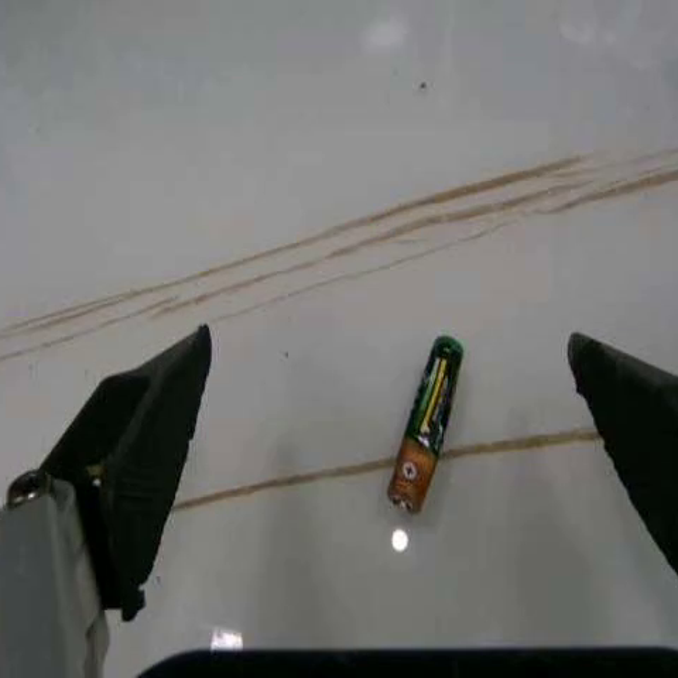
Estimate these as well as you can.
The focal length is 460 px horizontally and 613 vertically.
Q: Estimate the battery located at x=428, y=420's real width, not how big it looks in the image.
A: Something like 1.1 cm.
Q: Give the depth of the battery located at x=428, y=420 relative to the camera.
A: Roughly 13.6 cm.
